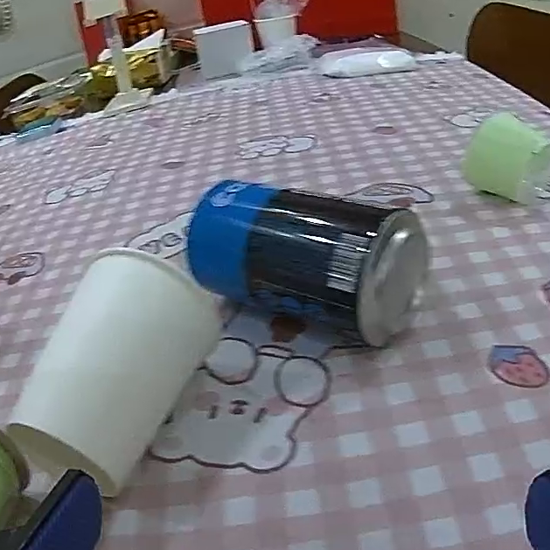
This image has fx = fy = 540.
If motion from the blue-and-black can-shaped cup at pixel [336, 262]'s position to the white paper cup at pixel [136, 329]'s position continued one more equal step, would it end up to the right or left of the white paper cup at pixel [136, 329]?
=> left
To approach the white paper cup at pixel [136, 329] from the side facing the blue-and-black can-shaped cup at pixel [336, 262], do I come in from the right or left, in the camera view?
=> right
